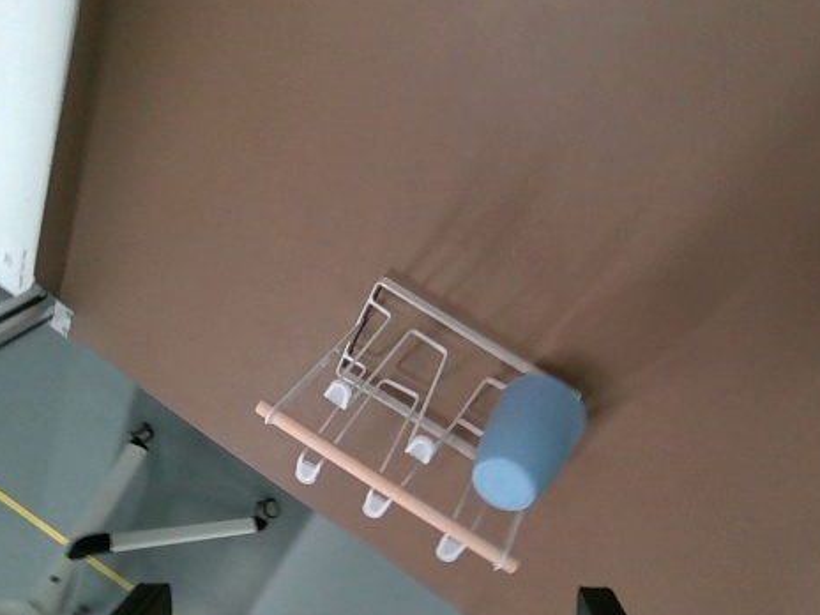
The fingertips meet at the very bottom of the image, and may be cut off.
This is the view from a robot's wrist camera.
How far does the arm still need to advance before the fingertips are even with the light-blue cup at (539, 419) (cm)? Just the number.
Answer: 41.3
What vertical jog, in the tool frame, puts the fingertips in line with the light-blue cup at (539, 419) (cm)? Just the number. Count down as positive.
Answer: 4.1
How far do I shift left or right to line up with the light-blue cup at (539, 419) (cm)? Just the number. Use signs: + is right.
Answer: 11.0
